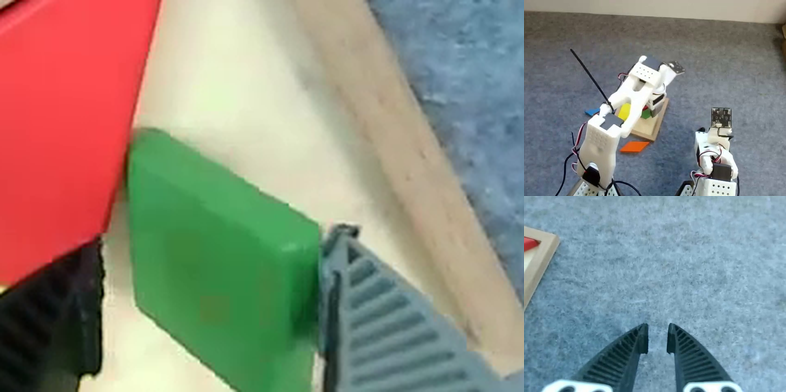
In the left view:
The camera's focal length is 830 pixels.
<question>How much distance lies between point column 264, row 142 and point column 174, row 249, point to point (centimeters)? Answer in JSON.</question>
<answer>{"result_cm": 2.5}</answer>
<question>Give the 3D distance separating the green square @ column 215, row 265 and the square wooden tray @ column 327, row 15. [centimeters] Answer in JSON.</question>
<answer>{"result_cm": 4.0}</answer>
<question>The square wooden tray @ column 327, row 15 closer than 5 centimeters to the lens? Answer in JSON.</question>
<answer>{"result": false}</answer>
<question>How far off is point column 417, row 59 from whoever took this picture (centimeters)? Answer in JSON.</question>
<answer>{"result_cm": 13.8}</answer>
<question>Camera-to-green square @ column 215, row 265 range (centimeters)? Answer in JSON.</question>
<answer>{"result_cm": 12.4}</answer>
